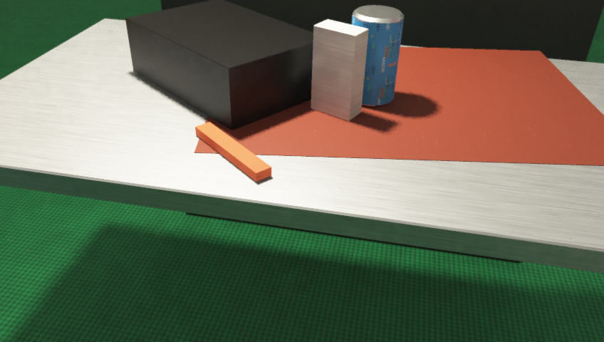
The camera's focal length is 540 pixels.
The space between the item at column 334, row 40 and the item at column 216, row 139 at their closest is 138 millimetres.
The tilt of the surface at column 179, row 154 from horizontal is 0°.
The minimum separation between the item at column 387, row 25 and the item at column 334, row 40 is 14 millimetres.
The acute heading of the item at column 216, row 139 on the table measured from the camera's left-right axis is 51°.
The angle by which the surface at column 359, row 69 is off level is 90°.
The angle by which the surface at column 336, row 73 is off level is 90°.
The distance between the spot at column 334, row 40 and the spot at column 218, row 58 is 142 millimetres.
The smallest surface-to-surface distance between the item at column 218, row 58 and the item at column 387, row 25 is 29 millimetres.
